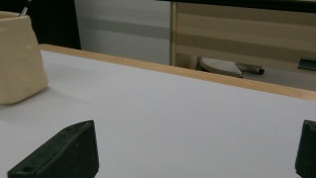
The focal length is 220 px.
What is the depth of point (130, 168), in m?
0.21
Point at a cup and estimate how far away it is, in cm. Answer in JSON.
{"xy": [4, 55], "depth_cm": 27.8}
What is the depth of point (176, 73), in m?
0.48
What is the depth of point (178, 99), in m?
0.34
